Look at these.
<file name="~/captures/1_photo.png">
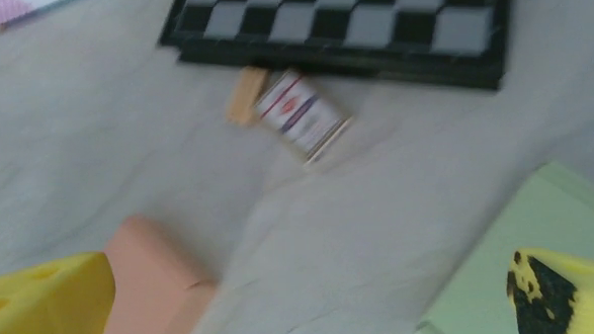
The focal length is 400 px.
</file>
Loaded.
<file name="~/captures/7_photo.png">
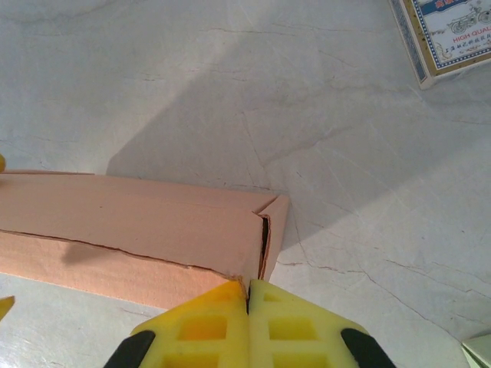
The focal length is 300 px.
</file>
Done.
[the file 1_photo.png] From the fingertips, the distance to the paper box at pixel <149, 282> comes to 12 inches.
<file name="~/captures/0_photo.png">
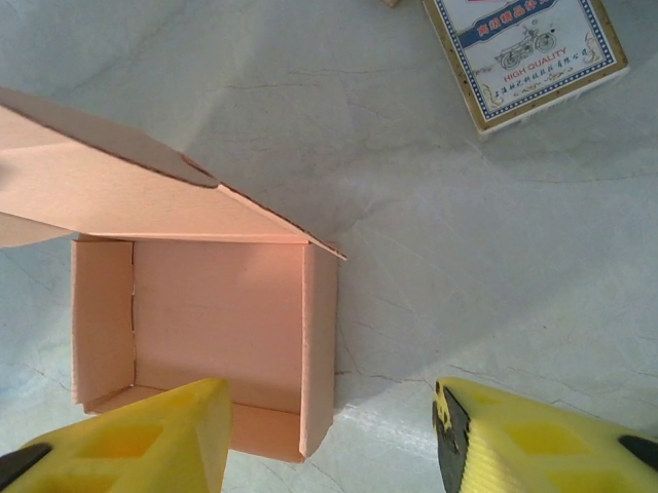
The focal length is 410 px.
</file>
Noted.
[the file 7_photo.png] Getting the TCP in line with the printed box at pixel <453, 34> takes 5 inches to the right and 3 inches up.
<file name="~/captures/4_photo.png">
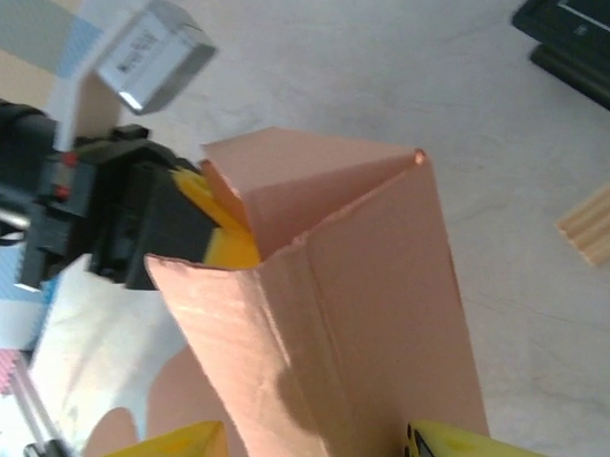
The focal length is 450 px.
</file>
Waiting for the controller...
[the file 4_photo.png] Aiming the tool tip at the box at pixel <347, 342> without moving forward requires 0 inches to the right and 1 inch up.
